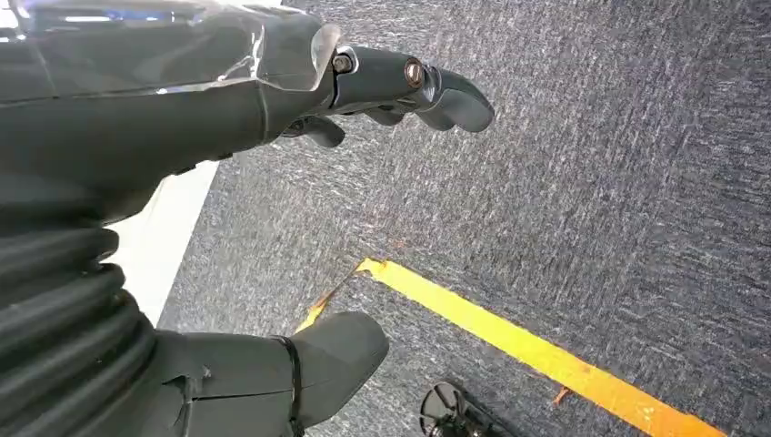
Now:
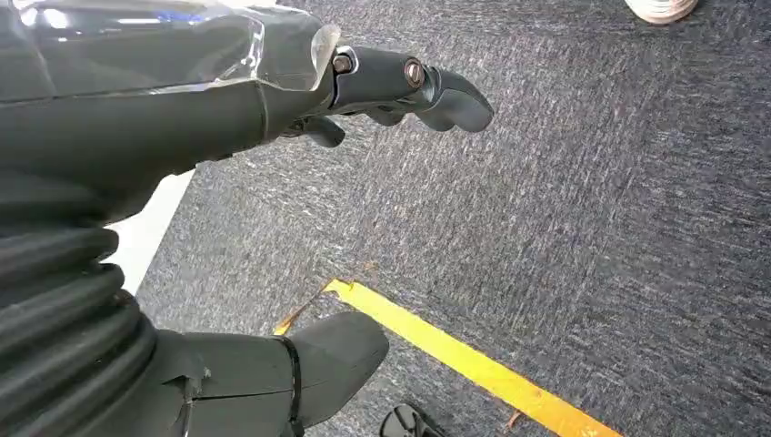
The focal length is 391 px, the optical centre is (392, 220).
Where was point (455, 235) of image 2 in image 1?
[491, 207]
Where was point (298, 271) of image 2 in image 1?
[330, 252]
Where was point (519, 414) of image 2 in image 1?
[567, 391]
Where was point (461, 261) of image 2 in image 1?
[498, 235]
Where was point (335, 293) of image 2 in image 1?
[369, 272]
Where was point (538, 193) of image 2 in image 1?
[580, 158]
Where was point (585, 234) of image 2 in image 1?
[635, 200]
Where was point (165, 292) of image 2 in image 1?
[202, 277]
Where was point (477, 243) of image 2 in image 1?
[515, 215]
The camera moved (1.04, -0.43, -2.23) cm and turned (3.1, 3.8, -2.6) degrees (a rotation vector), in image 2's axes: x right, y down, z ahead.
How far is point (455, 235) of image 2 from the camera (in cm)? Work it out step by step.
In image 1: (491, 207)
Lens distortion: small
Without the rotation = (491, 207) rotated by (-3.1, -3.8, 2.6) degrees = (464, 232)
Disparity in x = 464 - 455 = 9 px, too small to triangulate
Depth ≈ 64.4 cm
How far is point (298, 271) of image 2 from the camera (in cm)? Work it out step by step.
In image 1: (330, 252)
Lens distortion: small
Without the rotation = (330, 252) rotated by (-3.1, -3.8, 2.6) degrees = (301, 270)
Disparity in x = 301 - 298 = 3 px, too small to triangulate
Depth ≈ 79.1 cm
